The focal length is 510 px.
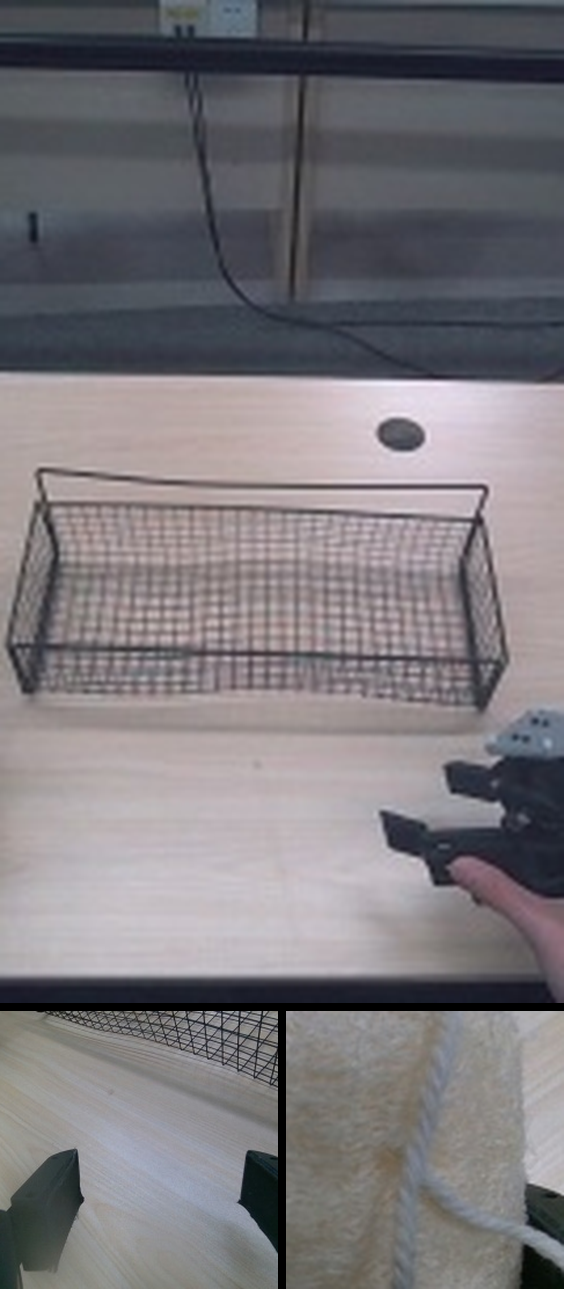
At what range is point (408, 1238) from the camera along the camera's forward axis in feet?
0.20

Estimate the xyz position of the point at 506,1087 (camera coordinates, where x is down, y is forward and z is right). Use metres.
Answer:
(-0.008, 0.068, 0.010)

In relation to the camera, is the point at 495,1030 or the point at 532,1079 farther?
the point at 532,1079

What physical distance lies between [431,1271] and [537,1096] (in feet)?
0.59

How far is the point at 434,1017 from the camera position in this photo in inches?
2.28

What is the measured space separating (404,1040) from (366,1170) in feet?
0.05

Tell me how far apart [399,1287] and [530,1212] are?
0.116 ft

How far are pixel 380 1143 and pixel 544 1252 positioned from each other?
0.102ft

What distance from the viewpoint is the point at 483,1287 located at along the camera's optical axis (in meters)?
0.07

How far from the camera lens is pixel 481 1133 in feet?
0.21

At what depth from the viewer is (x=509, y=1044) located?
0.07m

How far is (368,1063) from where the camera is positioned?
54 millimetres

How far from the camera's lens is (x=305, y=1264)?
56 mm

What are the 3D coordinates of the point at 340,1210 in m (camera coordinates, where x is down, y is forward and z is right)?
(0.007, 0.056, -0.009)

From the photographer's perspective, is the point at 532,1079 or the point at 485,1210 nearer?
the point at 485,1210

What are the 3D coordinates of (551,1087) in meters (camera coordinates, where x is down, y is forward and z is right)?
(-0.026, 0.235, 0.050)

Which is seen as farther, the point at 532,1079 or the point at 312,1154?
the point at 532,1079

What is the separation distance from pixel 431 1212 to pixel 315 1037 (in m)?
0.02

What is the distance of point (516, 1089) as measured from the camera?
71mm

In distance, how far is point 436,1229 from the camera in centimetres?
6.2
